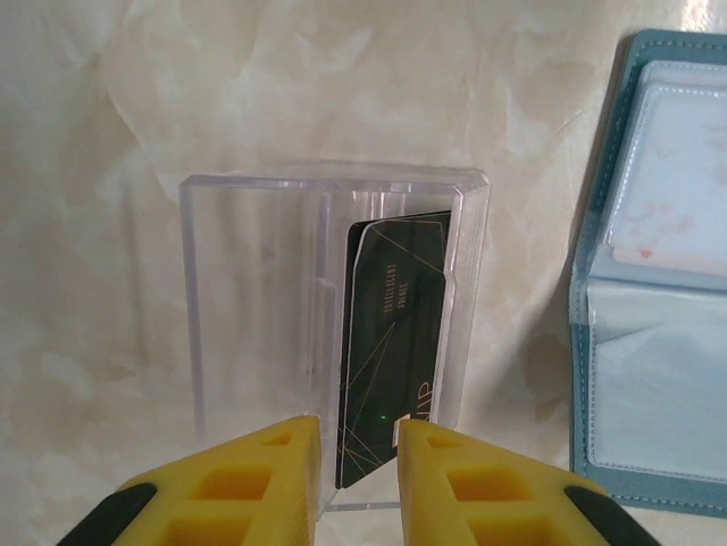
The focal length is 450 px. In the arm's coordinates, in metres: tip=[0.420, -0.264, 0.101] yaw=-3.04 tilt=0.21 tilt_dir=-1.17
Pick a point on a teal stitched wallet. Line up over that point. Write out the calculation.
Teal stitched wallet: at (650, 266)
Going straight down, the gripper lands at: (367, 365)
Error right in the image ~ 0.097 m
Error up in the image ~ 0.021 m
Image right, in the arm's axes = (cos(yaw), sin(yaw)) = (cos(-3.04), sin(-3.04)) = (-0.995, -0.101)
Image up, in the arm's axes = (-sin(yaw), cos(yaw)) = (0.101, -0.995)
Move = error right * image right + error up * image up = 0.097 * (-0.995, -0.101) + 0.021 * (0.101, -0.995) = (-0.094, -0.031) m
Target = tip + move = (0.420, -0.264) + (-0.094, -0.031) = (0.326, -0.295) m
Distance to move = sqrt((-0.094)**2 + (-0.031)**2) = 0.099 m
Lined up before moving (within 0.02 m)? 0.099 >= 0.02, so no
